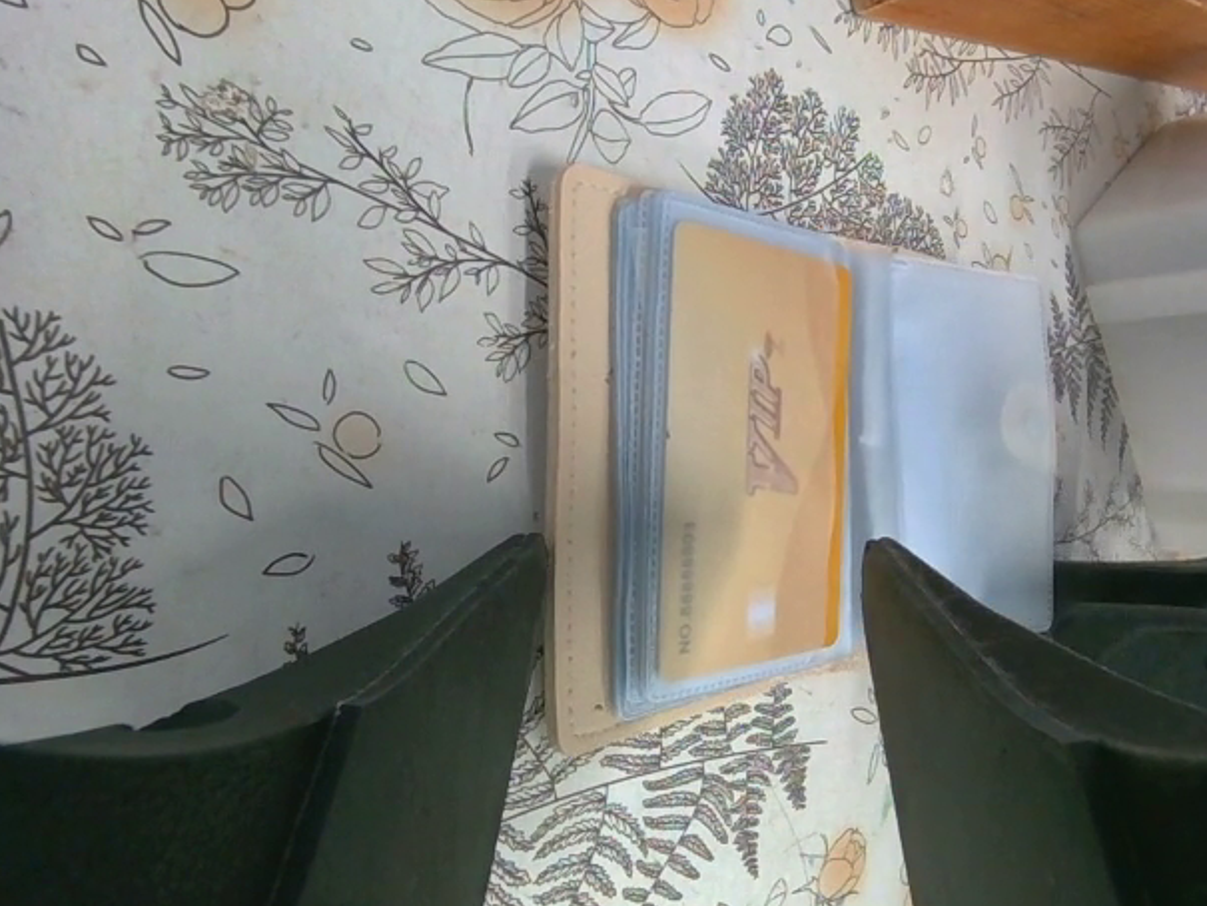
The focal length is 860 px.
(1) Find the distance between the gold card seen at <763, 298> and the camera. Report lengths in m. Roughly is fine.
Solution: I'd estimate 0.17 m.
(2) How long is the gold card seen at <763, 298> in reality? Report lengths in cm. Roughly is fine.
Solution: Roughly 8 cm.
